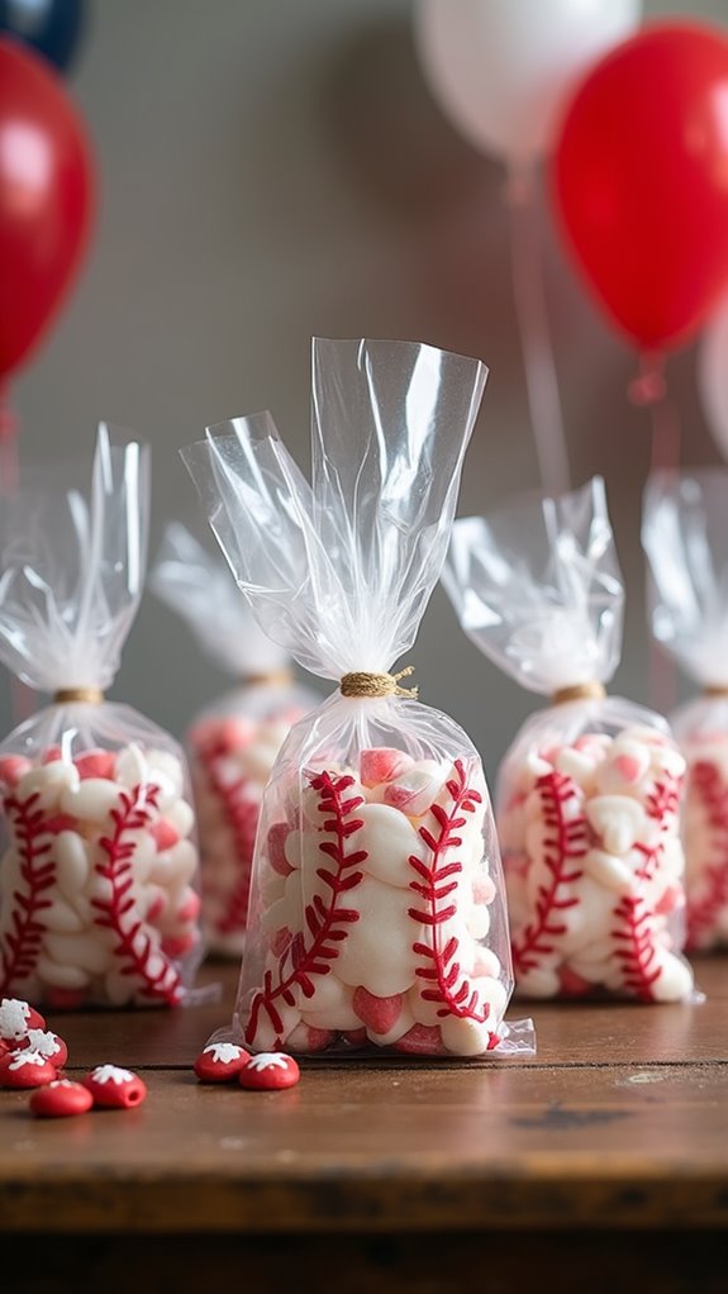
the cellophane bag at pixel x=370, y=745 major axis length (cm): 19
